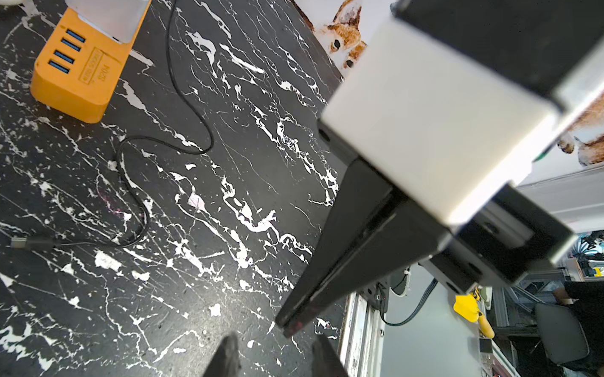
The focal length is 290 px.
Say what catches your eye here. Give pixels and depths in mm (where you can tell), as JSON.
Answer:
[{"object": "thin black cable", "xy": [145, 215]}, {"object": "orange power strip", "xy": [73, 73], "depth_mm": 199}]

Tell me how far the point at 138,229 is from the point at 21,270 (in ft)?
0.253

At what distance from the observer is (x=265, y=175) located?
360 mm

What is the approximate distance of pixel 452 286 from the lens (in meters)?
0.150

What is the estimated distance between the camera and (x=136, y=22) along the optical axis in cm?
22.3

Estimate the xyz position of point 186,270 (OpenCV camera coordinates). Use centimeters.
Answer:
(-10.7, 7.1, 25.4)

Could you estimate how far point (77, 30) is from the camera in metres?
0.208

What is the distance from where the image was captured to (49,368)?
0.559 ft

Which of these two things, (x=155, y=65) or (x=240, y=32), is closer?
(x=155, y=65)

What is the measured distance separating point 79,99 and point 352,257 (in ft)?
0.735

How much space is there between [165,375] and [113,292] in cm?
7.5

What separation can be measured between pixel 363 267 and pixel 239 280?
20.8 cm

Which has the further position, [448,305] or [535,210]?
[448,305]

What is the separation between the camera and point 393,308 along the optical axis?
500mm

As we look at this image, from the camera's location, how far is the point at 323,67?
0.549m

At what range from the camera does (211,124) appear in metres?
0.318

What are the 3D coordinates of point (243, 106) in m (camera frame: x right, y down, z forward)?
(-0.077, -0.099, 0.363)

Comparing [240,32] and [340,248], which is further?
[240,32]
